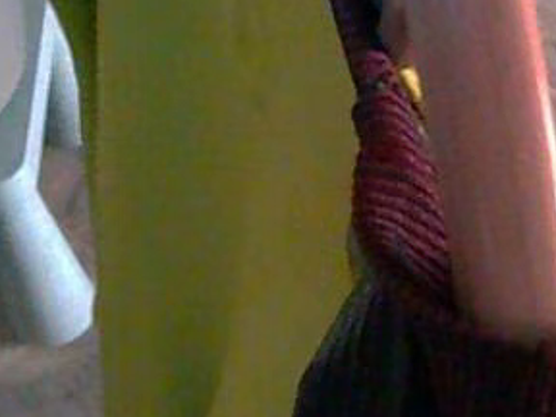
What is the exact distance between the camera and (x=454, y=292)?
0.197 feet

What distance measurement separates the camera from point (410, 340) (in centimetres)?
6.1

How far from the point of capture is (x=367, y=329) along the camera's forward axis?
0.063m

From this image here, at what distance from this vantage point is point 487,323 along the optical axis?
0.058m

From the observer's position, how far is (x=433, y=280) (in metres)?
0.061

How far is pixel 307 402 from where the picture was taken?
0.216 ft

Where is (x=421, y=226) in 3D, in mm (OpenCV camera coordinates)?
(12, 2, 63)

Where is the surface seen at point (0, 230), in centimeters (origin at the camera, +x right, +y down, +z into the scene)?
(-24.4, 1.8, 75.0)

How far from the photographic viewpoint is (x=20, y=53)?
0.685m

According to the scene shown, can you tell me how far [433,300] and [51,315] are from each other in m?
0.839

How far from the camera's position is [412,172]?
6.4 cm

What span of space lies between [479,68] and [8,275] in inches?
31.58

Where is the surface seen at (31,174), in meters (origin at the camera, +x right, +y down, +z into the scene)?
(-0.206, -0.031, 0.705)

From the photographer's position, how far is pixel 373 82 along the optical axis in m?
0.069
